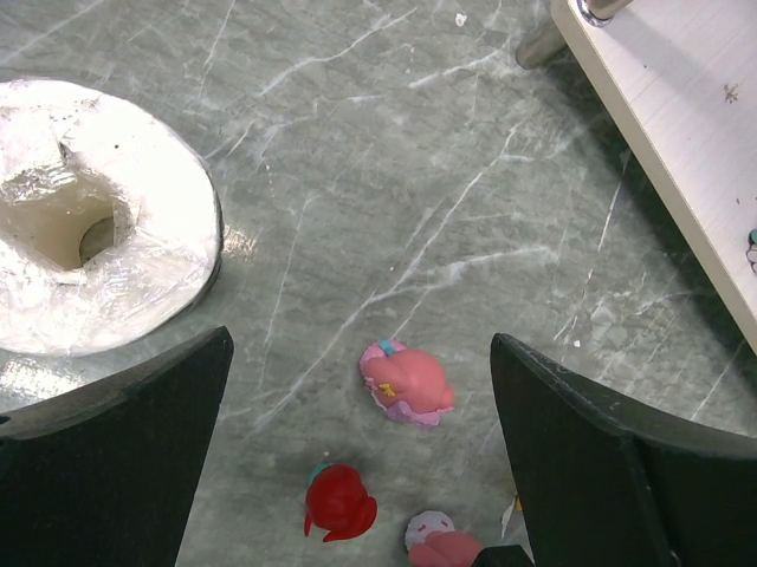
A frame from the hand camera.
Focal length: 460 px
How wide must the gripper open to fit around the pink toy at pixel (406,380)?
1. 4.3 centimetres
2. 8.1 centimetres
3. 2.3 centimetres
1
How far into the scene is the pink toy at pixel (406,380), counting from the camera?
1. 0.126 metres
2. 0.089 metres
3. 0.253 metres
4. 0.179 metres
3
